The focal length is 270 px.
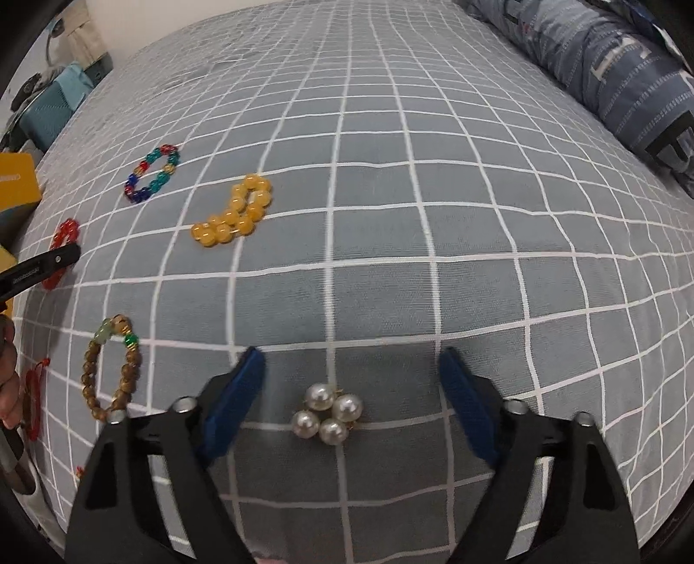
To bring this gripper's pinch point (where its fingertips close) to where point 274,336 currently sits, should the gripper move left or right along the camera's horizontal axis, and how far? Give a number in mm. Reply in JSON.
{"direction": "left", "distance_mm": 36}

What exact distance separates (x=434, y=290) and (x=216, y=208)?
0.443ft

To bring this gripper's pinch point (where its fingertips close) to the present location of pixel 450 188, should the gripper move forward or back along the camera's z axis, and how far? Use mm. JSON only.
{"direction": "forward", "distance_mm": 19}

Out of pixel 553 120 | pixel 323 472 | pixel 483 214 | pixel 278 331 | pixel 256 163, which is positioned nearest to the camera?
pixel 323 472

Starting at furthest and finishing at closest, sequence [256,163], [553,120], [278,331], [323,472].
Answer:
[553,120] → [256,163] → [278,331] → [323,472]

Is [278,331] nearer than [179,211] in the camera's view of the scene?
Yes

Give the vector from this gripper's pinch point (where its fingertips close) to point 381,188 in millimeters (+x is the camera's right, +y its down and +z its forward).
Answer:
(14, -91, 18)

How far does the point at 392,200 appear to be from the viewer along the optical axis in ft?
0.470

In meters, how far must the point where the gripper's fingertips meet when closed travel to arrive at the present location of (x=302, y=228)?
0.071

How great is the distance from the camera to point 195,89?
272 mm

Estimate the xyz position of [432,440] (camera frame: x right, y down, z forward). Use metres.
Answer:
(0.033, 0.066, 0.095)

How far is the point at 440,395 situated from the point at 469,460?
3.5 cm

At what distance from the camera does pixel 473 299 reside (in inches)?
4.66

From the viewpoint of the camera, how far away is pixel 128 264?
12.9 cm

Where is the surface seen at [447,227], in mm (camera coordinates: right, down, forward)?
(50, -29, 135)

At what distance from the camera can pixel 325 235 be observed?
0.439ft

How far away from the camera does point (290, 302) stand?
0.389 ft

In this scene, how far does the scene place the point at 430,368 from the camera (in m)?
0.107

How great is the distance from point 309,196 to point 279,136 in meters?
0.076

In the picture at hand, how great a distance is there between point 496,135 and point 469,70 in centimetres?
20.9

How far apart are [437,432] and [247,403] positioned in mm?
77

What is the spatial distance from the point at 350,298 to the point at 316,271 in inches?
0.83

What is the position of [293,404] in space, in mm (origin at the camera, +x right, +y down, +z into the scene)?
(-25, 50, 100)

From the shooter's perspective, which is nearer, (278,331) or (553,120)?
(278,331)

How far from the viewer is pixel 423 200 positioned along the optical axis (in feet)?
0.471

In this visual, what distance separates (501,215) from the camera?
139 millimetres

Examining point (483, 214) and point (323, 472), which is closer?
point (323, 472)
